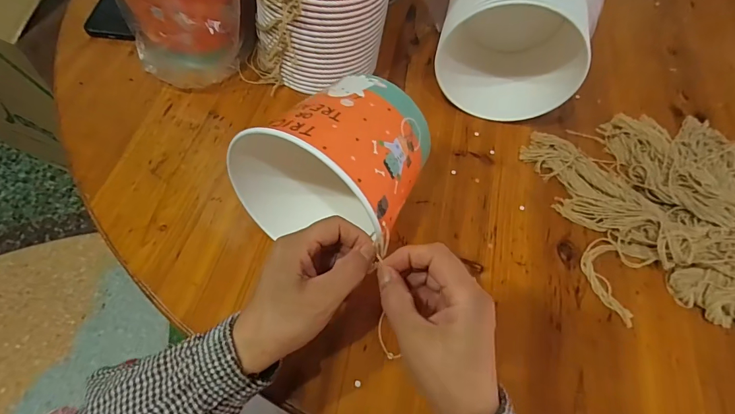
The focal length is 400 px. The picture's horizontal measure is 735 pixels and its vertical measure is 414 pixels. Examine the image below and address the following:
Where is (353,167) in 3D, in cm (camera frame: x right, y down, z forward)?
(-1.1, -3.0, 30.0)

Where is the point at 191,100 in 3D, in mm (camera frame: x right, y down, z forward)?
(-228, -138, 497)

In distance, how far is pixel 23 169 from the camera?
4.011 ft

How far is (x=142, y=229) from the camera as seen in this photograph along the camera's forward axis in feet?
1.326

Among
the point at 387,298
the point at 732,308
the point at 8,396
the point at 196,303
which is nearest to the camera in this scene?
the point at 387,298

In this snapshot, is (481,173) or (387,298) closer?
(387,298)

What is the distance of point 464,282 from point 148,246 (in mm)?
314

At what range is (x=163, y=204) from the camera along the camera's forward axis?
0.423 metres

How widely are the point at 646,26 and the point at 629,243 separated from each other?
44.1 centimetres

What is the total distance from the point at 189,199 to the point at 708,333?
55.8cm

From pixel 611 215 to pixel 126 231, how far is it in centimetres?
52.8

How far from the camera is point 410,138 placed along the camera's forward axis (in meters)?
0.360

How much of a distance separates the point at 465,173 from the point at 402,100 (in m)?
0.161

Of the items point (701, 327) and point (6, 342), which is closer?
point (701, 327)

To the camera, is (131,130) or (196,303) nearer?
(196,303)

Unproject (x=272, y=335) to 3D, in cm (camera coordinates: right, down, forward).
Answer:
(-6.1, 8.1, 25.3)

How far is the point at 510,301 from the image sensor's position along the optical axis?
0.424 m

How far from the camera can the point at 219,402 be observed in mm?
257

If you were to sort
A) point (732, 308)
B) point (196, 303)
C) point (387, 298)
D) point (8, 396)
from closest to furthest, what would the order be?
1. point (387, 298)
2. point (196, 303)
3. point (732, 308)
4. point (8, 396)

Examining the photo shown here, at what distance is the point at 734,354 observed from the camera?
0.429 metres

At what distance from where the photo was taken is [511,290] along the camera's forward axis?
42.9 centimetres

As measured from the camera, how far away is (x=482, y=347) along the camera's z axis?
25.6 cm

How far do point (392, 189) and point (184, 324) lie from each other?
23.4cm
